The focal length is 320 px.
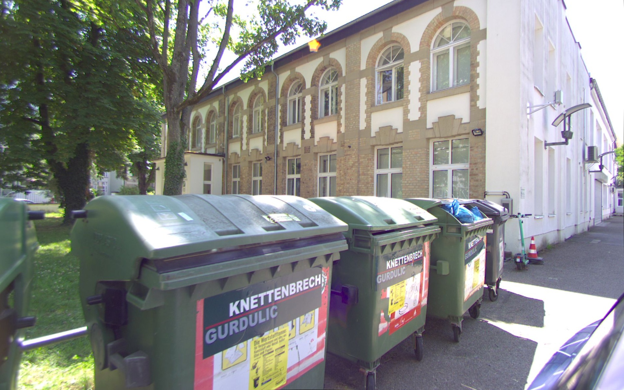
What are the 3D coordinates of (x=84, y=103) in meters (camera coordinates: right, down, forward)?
(-8.36, -3.17, 12.07)

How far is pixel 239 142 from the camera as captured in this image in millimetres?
18026

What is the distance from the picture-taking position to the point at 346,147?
12.2 m

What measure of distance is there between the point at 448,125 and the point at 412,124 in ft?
3.84

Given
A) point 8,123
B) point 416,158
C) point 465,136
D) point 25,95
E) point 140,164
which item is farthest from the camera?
point 140,164

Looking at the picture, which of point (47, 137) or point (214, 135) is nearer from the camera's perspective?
point (47, 137)

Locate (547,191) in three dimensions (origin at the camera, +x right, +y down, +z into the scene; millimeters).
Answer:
(7484, 14, 10096)

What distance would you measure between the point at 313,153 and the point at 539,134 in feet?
25.5

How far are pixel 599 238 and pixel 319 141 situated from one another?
12229 mm

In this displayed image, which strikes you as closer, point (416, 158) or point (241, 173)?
point (416, 158)

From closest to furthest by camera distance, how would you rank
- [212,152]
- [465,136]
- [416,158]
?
1. [465,136]
2. [416,158]
3. [212,152]

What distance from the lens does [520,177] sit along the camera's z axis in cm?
813

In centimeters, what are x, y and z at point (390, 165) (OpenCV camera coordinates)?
(289, -88, 1127)

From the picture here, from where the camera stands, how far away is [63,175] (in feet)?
45.1

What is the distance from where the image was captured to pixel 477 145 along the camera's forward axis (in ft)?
29.5

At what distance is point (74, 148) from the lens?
1201 centimetres

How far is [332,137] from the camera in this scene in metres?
12.9

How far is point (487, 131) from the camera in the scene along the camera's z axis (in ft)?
28.6

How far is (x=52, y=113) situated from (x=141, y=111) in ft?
17.2

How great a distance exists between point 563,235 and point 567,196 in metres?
1.53

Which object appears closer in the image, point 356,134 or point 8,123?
point 356,134

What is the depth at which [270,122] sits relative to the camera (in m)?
15.8

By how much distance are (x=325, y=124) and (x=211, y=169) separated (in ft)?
27.9
